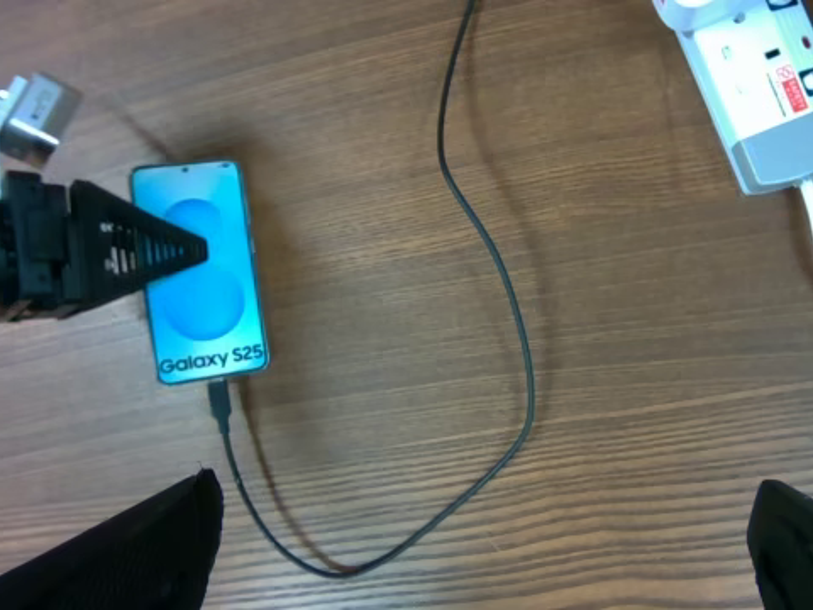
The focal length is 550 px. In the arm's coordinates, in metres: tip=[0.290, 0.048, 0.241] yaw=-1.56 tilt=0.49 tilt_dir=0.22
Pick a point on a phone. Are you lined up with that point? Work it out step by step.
Phone: at (207, 322)
Spot straight below the gripper: (533, 381)
Error right in the picture: about -0.209 m
Error up in the picture: about 0.036 m
Picture right, in the arm's axes = (cos(yaw), sin(yaw)) = (cos(-1.56), sin(-1.56)) = (0.011, -1.000)
Picture up, in the arm's axes = (-sin(yaw), cos(yaw)) = (1.000, 0.011)
Move = error right * picture right + error up * picture up = -0.209 * (0.011, -1.000) + 0.036 * (1.000, 0.011) = (0.034, 0.209) m
Target = tip + move = (0.290, 0.048) + (0.034, 0.209) = (0.324, 0.257) m
Length of the move = sqrt(0.034^2 + 0.209^2) = 0.212 m
Lined up (within 0.02 m)? 0.212 >= 0.02, so no
